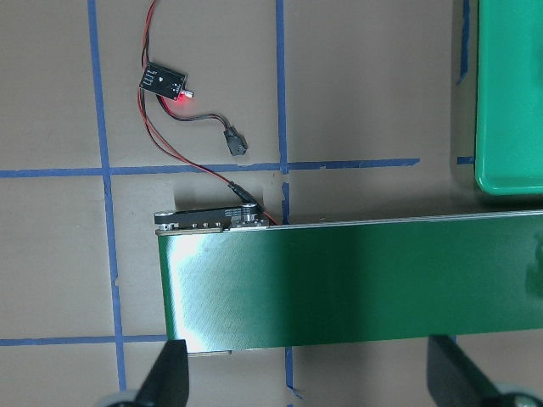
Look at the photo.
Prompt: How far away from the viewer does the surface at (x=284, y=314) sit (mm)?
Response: 481 mm

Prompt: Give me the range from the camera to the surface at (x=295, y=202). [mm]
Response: 540 mm

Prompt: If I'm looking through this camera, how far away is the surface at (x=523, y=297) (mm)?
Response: 489 mm

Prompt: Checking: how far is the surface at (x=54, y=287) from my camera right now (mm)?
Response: 546 mm

